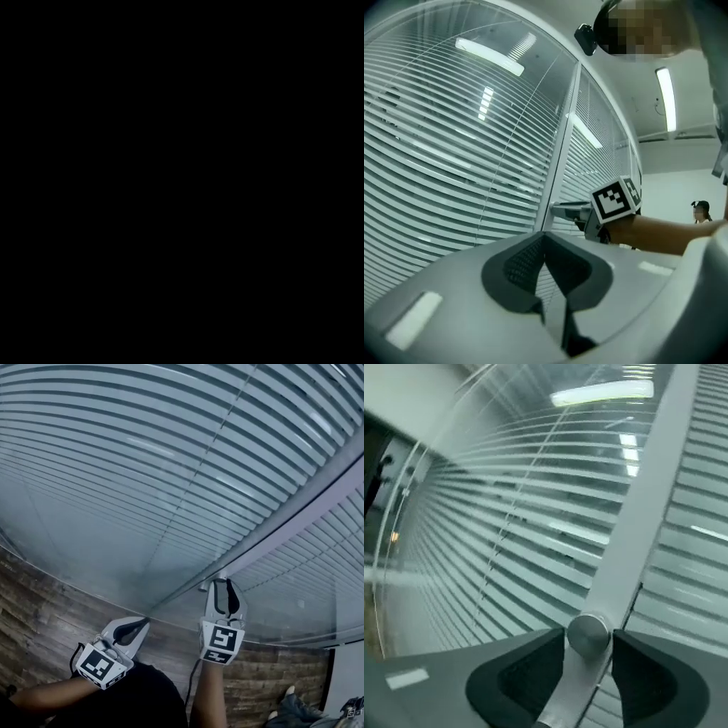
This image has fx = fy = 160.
What is the Euclidean distance between the round metal knob near (588, 630) and the grey frame post near (649, 488)? Write numbers in words.
Twelve centimetres
Find the distance between the round metal knob near (588, 630) and the camera. Write numbers in words.
Eleven centimetres
Need depth of the spot at pixel (557, 509) from the camera. Write numbers in words.
Nineteen centimetres
Please report the distance between the lens and the grey frame post near (649, 488). Write numbers in words.
Ten centimetres
